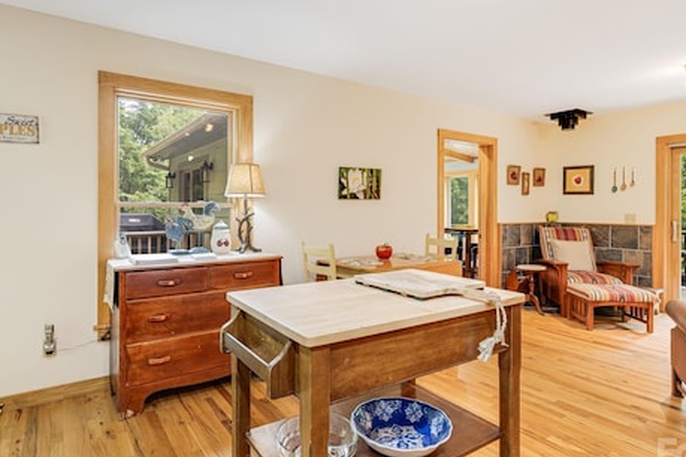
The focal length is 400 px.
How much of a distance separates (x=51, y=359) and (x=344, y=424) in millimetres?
2132

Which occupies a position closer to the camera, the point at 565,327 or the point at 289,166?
the point at 289,166

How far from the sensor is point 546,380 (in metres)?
2.91

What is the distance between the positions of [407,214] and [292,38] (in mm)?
2221

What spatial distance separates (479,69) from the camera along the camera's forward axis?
11.3 feet

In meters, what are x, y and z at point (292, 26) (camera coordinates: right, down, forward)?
(-0.34, -1.34, 2.57)

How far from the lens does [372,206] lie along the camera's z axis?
4.03 m

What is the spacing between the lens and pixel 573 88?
4.01 m

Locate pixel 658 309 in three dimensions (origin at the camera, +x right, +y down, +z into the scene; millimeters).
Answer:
(3611, 917, 4770)

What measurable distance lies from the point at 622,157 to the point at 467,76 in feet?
8.81

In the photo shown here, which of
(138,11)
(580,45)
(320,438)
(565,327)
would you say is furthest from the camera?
(565,327)

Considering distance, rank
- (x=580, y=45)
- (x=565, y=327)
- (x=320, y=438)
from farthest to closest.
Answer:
(x=565, y=327), (x=580, y=45), (x=320, y=438)

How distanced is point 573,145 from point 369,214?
10.9 feet

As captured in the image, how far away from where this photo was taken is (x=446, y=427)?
140cm

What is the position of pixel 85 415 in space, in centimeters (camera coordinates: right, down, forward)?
(-149, 107, 234)

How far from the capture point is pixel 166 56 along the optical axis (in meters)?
2.77

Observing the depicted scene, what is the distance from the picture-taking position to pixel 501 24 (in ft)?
8.42

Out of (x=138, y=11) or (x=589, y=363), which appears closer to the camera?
(x=138, y=11)

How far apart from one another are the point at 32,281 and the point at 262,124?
1.88m

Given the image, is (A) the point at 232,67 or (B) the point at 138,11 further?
(A) the point at 232,67

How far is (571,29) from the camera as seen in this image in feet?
8.67

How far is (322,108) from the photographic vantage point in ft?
11.7

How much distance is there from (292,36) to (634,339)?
13.0ft
